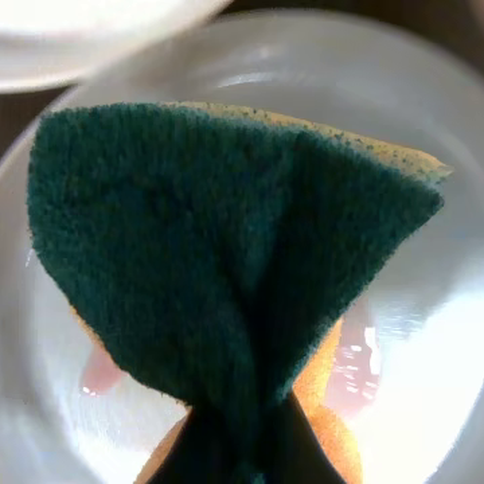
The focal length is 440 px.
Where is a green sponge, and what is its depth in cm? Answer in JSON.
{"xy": [221, 222], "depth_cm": 7.3}
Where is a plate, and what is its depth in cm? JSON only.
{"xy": [463, 356], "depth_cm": 15.4}
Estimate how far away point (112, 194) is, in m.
0.072
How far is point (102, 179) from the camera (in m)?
0.071
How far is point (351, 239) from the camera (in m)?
0.072
